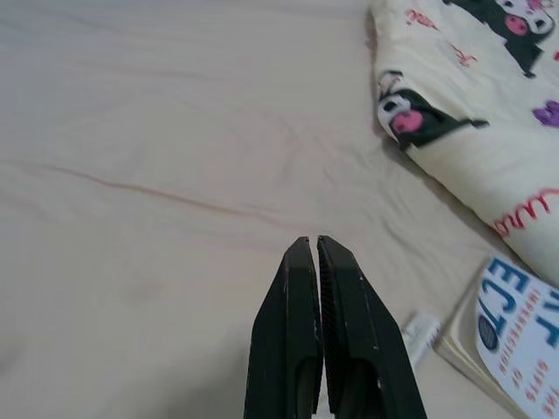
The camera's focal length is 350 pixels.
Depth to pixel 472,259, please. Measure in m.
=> 0.411 m
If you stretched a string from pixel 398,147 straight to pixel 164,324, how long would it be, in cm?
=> 39.2 cm
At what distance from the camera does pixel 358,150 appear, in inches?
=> 20.3 in
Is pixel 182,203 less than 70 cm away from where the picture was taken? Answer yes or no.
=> yes
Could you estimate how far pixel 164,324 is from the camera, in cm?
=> 34.3 cm
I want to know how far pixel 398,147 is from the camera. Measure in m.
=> 0.523 m
